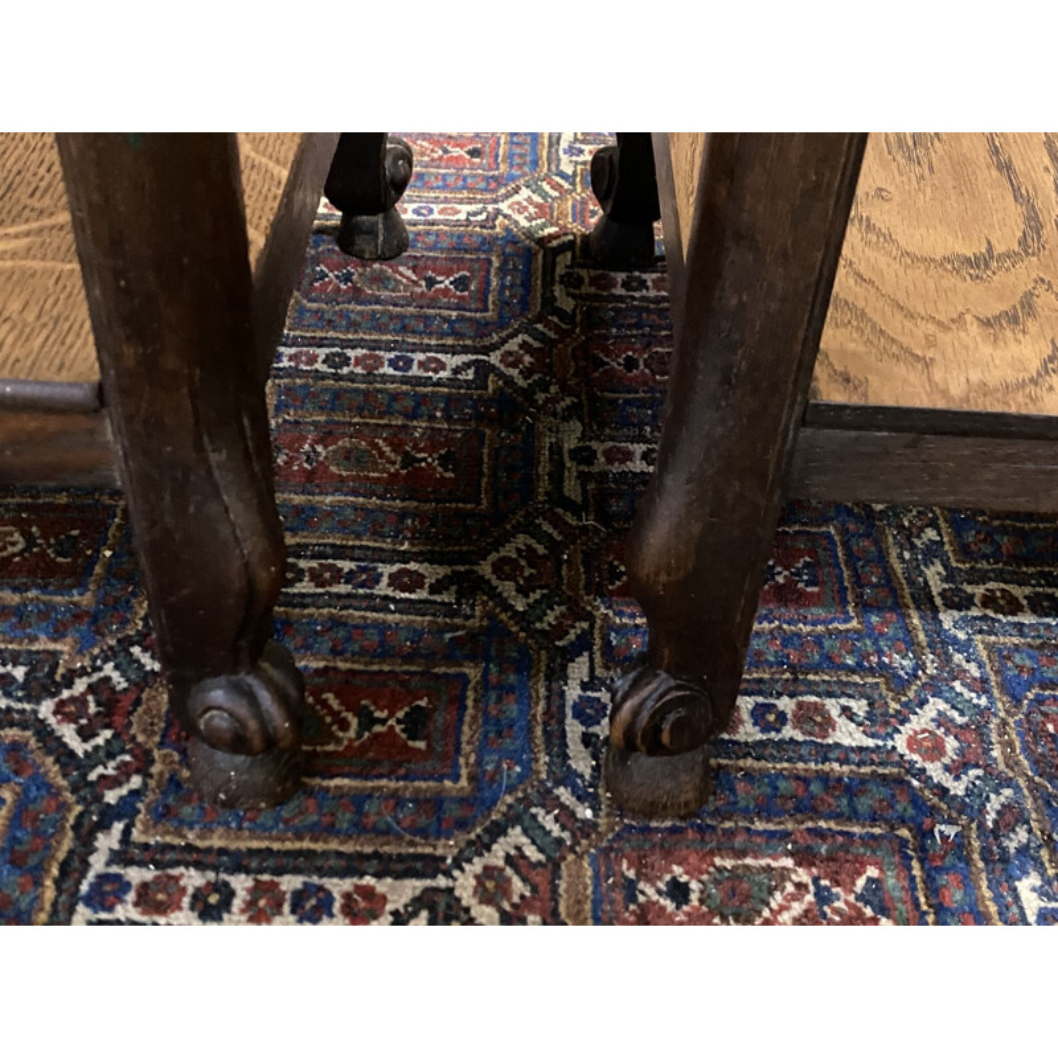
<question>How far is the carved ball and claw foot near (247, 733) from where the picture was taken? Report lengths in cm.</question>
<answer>It's roughly 94.4 centimetres from the lens.</answer>
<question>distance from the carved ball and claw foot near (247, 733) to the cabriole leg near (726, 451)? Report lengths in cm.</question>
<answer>approx 28.5 centimetres</answer>
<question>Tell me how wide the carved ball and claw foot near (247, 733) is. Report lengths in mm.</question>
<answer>About 60 millimetres, judging by the image.</answer>
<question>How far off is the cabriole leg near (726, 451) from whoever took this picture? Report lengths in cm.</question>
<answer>Close to 85.1 centimetres.</answer>
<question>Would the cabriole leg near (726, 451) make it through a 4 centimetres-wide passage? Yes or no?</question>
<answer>no</answer>
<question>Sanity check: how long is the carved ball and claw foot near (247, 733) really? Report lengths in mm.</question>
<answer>That's around 86 millimetres.</answer>
